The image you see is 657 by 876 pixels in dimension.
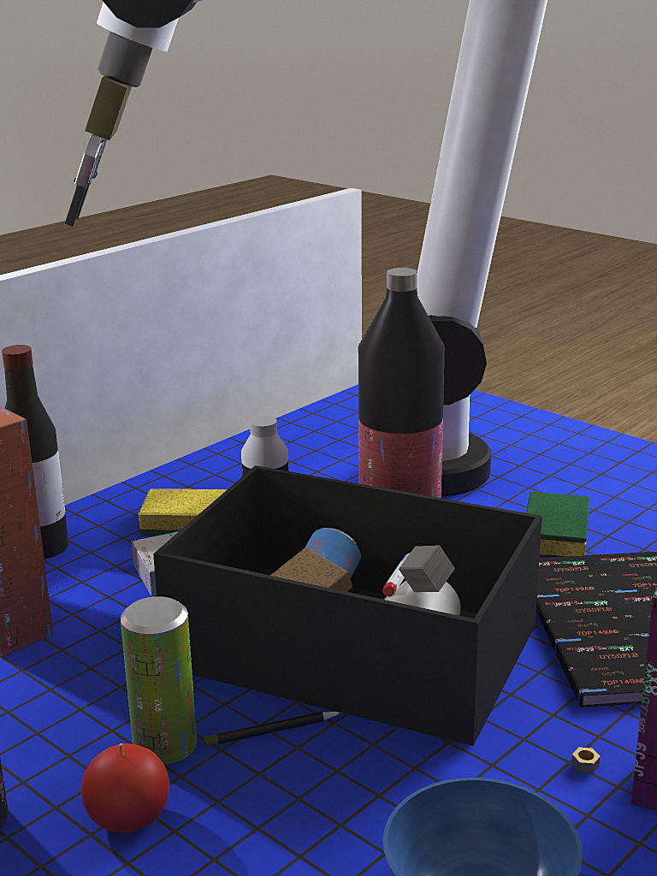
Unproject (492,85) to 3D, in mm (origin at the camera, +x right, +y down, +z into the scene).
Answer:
(172, -371, 1269)

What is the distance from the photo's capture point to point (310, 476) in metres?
1.212

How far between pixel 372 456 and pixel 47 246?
4781 millimetres

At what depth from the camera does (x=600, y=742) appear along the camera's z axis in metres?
1.009

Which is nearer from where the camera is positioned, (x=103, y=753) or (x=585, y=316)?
(x=103, y=753)

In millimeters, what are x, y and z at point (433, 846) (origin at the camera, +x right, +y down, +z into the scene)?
(77, 299, 882)

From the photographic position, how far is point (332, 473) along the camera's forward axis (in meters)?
1.499

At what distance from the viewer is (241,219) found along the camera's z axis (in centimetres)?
163.8

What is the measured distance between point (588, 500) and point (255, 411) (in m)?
0.571

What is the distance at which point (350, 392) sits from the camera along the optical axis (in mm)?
1749

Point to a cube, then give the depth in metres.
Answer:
(427,569), 1.049 metres

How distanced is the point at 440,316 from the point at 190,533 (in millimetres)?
425

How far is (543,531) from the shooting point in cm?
129.7

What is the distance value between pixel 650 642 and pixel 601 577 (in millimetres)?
355

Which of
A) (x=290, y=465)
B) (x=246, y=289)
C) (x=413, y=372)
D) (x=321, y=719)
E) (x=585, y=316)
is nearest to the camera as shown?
(x=321, y=719)

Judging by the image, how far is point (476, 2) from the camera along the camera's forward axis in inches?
49.42

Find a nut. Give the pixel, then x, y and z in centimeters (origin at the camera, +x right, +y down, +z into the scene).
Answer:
(585,760), at (21.1, 26.4, 98.9)

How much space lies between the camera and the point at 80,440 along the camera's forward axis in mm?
1531

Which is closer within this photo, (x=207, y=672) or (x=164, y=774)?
(x=164, y=774)
